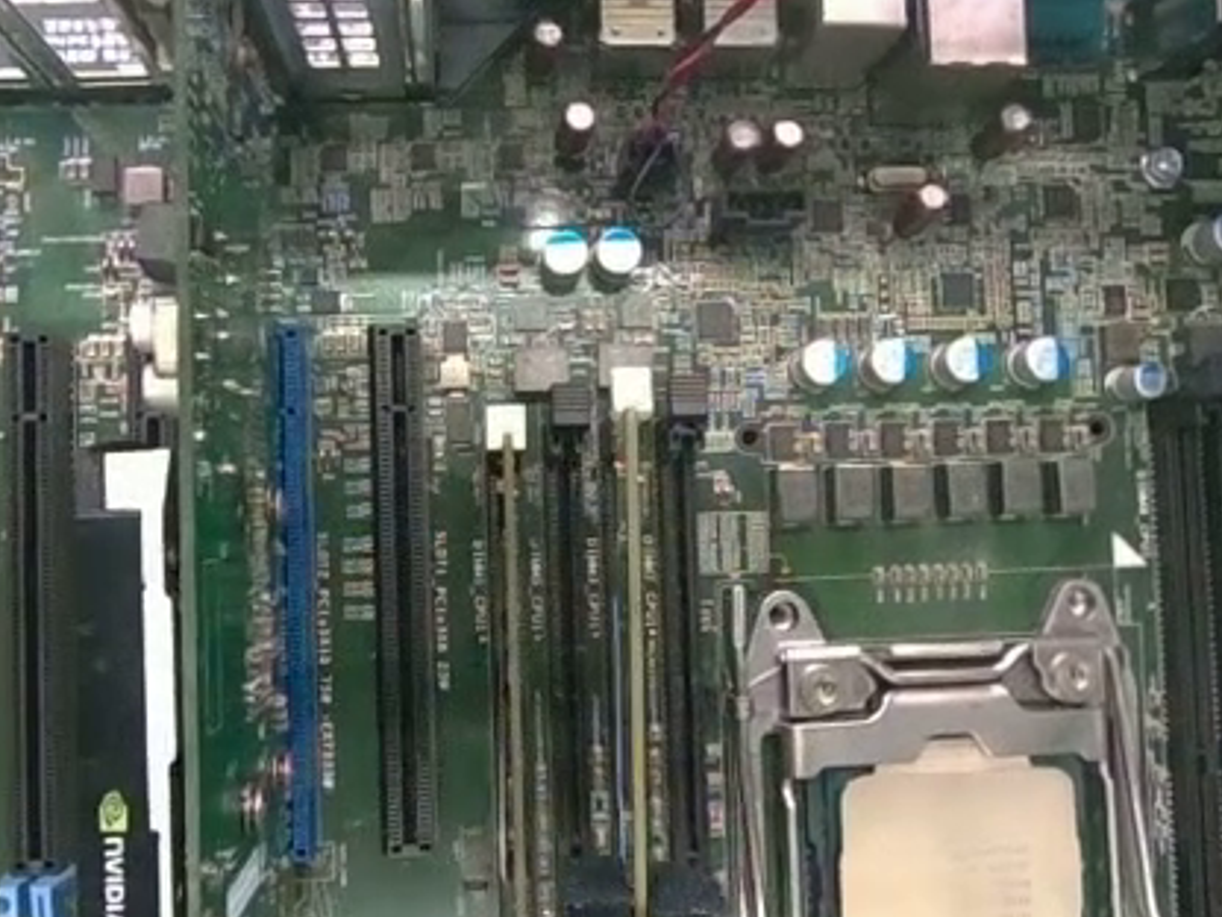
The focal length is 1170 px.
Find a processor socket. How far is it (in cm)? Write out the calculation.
Location: (962, 874)
Opposite edges: (737, 833), (1148, 817)
Apparent span = √((1148 − 737)² + (833 − 817)²) = 411 px
Real span ≈ 7.5 cm
Depth = focal length × real span / apparent span = 1170 × 7.5 / 411 = 21.4 cm
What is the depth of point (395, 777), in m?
0.201
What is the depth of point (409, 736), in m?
0.202
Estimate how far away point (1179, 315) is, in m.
0.219
